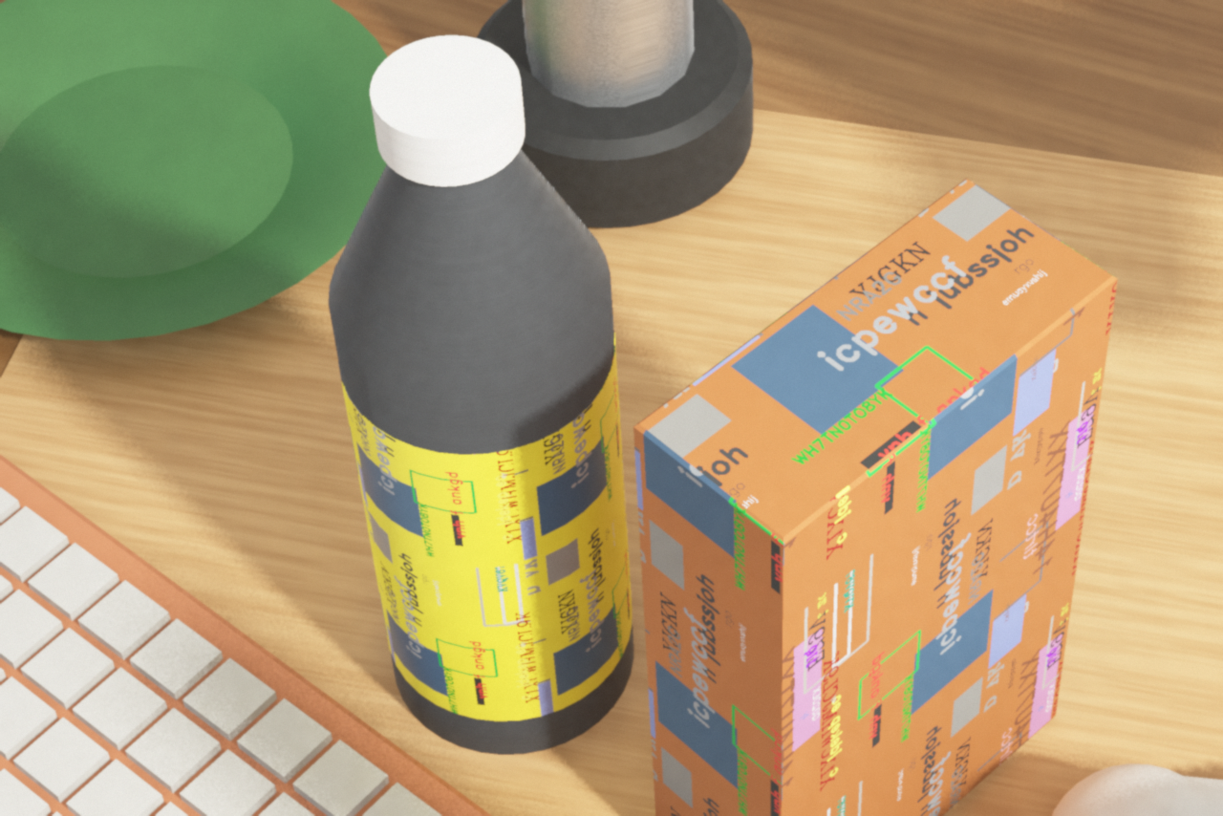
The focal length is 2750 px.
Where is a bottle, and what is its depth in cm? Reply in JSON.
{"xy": [484, 414], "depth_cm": 57.7}
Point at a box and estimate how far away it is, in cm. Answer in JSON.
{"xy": [874, 526], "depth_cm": 54.0}
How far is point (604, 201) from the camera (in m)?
0.776
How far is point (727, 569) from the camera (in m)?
0.540
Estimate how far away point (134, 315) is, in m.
0.757
